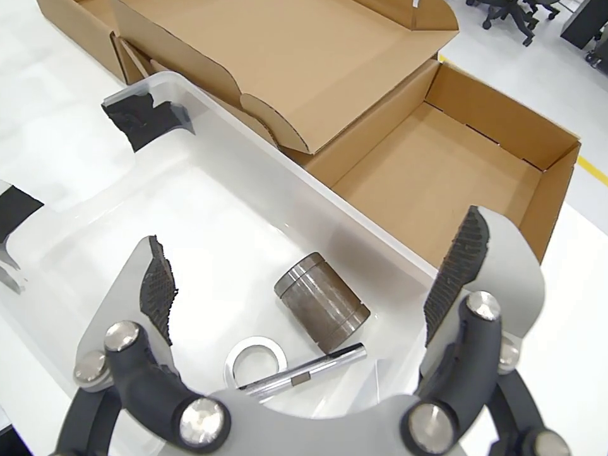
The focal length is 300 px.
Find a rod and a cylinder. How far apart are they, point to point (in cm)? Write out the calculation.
Rod: pixel (303, 374), depth ≈ 24.6 cm
Cylinder: pixel (321, 309), depth ≈ 24.1 cm
Difference in the image plane ≈ 5.8 cm
Depth difference = 24.6 − 24.1 = 0.5 cm
Distance = √(difference in the image plane² + depth difference²) = √(5.8² + 0.5²) = 5.8 cm
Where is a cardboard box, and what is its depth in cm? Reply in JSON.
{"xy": [309, 42], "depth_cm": 36.4}
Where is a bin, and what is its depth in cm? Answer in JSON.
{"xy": [246, 126], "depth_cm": 25.1}
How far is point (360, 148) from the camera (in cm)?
35.6
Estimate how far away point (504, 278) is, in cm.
8.2
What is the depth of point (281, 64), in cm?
33.2
